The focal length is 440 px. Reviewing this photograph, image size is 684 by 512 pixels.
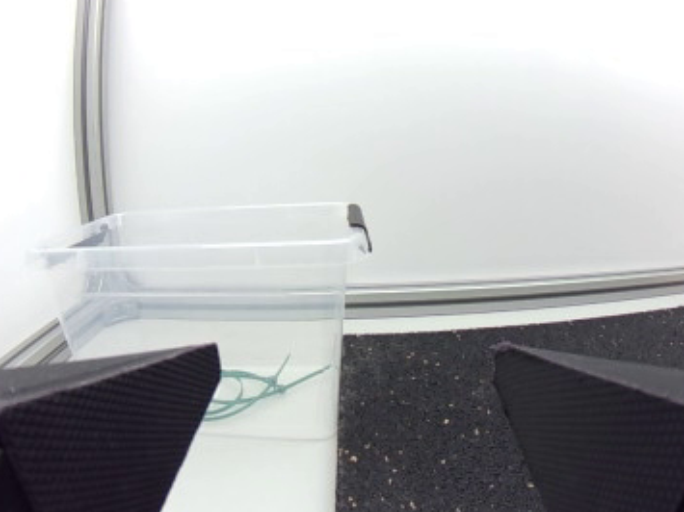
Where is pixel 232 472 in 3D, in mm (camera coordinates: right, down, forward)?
(-86, 168, 303)

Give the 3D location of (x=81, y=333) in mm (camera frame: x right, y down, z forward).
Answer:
(-229, 70, 332)

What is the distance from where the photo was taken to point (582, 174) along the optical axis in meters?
0.593

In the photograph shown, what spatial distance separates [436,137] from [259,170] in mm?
252

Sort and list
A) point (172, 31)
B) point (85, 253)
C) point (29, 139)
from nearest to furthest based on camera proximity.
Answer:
point (85, 253) < point (29, 139) < point (172, 31)

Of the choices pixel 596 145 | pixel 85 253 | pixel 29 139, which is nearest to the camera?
pixel 85 253

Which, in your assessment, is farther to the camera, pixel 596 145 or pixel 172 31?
pixel 596 145

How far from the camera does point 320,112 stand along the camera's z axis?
1.885 feet

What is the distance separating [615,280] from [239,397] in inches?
22.65

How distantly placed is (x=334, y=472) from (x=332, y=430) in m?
0.053

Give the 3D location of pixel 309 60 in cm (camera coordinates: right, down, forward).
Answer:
(-4.6, -26.7, 55.5)

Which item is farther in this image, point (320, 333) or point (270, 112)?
point (270, 112)

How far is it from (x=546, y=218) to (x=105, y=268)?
1.923 ft

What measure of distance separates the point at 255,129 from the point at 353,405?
0.392m

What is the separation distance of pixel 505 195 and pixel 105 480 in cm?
62.2

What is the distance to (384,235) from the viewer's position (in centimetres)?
62.1

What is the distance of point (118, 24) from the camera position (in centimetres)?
53.3

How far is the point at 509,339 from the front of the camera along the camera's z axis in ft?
1.579

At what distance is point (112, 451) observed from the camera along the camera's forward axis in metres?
0.070

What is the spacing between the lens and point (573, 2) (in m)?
0.521

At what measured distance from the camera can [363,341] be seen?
0.503m

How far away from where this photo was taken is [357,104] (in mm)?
571

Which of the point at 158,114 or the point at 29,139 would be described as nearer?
the point at 29,139
